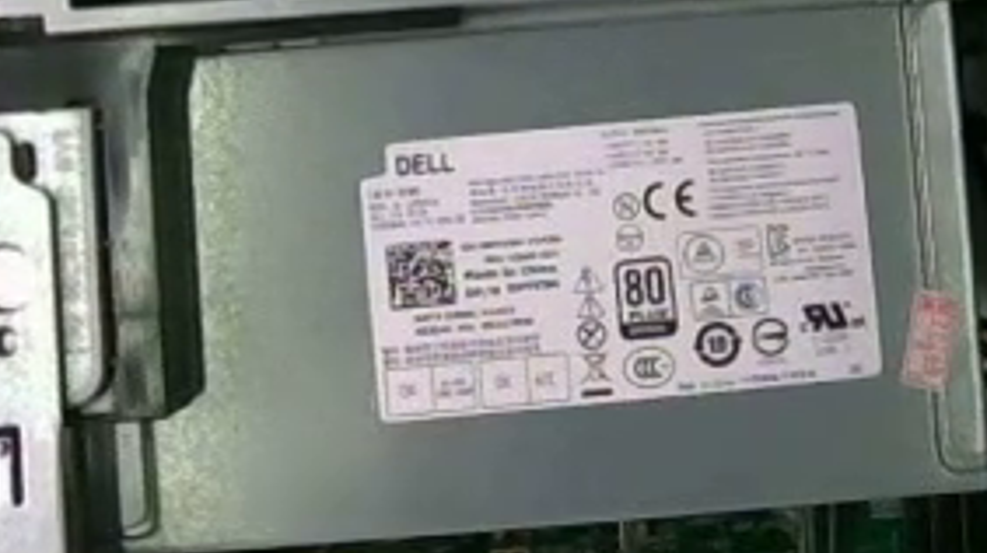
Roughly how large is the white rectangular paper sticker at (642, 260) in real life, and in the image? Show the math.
Real size ≈ 7.7 cm
Endpoints: (368, 286), (866, 240)
Size in pixels = √((866 − 368)² + (286 − 240)²) = 500 px
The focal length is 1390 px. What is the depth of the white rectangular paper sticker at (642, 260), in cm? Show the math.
Depth = focal length × real size / size in pixels = 1390 × 7.7 / 500 = 21.4 cm
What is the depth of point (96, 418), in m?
0.202
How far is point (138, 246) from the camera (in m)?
0.202
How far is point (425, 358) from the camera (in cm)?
21.2
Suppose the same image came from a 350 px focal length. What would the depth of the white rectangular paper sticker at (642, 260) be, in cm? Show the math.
Depth = focal length × real size / size in pixels = 350 × 7.7 / 500 = 5.4 cm
